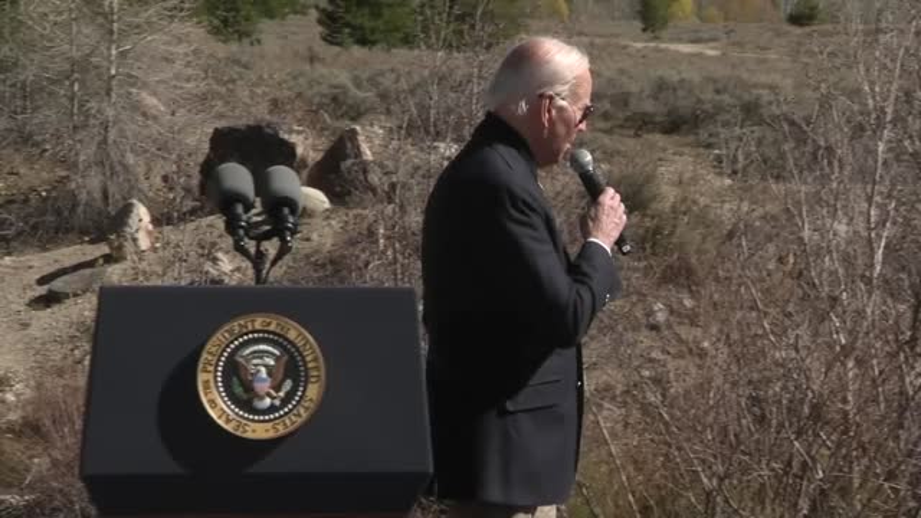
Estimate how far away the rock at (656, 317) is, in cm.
743.9
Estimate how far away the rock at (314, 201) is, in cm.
1194.5
